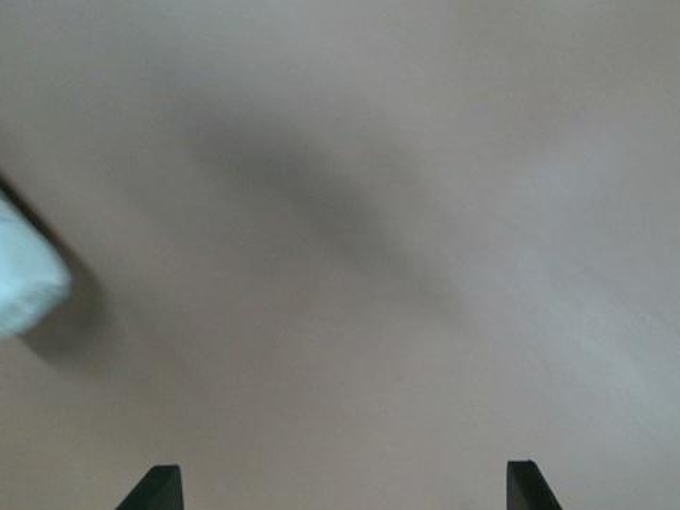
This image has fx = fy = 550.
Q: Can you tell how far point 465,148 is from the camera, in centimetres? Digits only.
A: 34.9
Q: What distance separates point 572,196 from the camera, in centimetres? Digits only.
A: 33.9
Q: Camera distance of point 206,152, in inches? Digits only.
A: 15.0
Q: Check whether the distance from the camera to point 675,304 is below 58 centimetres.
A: yes
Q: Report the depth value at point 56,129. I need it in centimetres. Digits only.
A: 39.9
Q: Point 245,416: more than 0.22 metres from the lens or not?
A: yes
